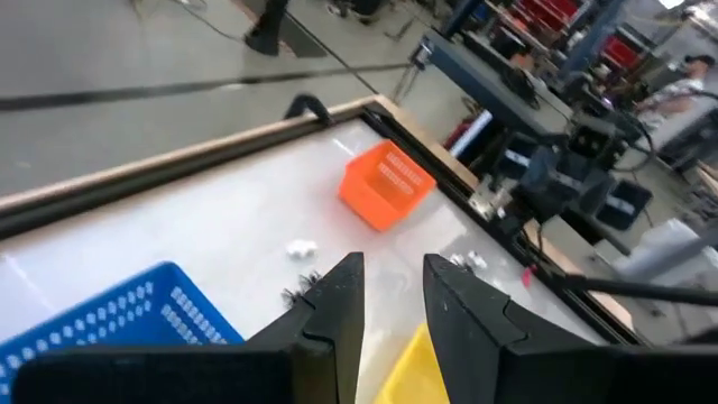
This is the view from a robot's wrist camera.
What would it take, sideways and vertically, for the arm to point at the blue basket at (x=153, y=312) in meters? Answer in a sentence.

Centering the claw on the blue basket at (x=153, y=312) means moving it 0.187 meters left and 0.133 meters down.

With 0.25 meters more along my pointing direction, would I still be short of the blue basket at (x=153, y=312)? True or false?

False

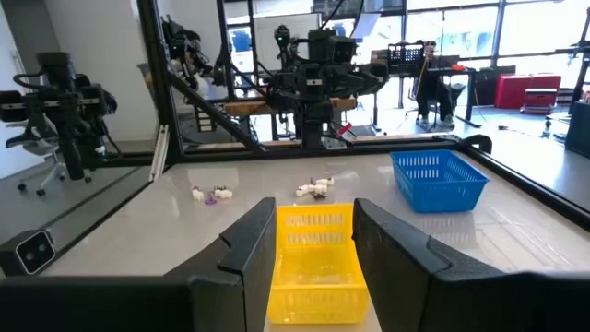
With 0.1 meters more along my pointing direction, would I still be short of the blue basket at (x=441, y=183)? True or false?

True

